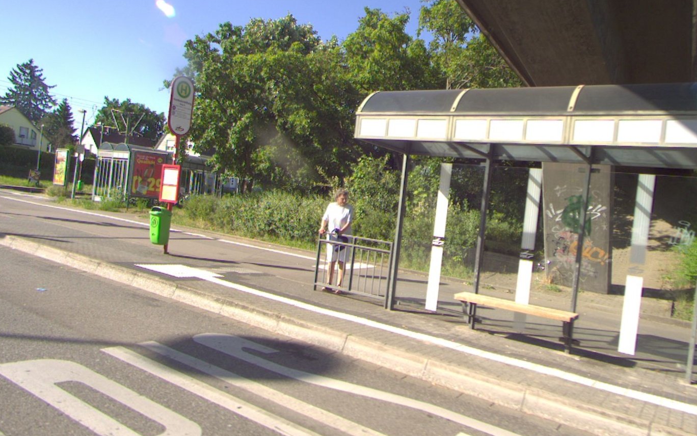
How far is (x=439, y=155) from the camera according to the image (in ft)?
23.5

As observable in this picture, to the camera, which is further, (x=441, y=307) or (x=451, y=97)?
(x=441, y=307)

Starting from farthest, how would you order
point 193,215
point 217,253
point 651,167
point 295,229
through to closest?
point 193,215 > point 295,229 > point 217,253 > point 651,167

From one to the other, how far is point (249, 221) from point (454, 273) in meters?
7.71

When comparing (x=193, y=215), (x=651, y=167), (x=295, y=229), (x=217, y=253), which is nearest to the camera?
(x=651, y=167)

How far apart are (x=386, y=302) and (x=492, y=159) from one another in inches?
101

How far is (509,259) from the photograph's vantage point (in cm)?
1362

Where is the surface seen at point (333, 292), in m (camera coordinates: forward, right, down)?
(8.32, -0.22, 1.18)

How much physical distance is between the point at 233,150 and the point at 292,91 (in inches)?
112

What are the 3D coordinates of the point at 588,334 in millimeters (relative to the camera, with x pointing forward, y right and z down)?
(7332, 3643, 1702)

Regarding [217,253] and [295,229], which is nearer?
[217,253]

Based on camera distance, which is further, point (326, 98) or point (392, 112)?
point (326, 98)

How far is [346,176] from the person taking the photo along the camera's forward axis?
17693 millimetres

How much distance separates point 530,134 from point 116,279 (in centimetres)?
643

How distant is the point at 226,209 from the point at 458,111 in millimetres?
13416

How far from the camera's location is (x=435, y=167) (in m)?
14.8

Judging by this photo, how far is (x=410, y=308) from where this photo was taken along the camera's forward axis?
307 inches

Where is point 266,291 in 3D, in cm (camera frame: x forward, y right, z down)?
(776, -122, 107)

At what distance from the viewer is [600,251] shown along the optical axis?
34.8 ft

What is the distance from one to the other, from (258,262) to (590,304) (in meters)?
7.11

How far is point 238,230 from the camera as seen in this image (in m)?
17.4

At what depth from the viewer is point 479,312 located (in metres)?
8.18

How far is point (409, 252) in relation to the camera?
1336cm
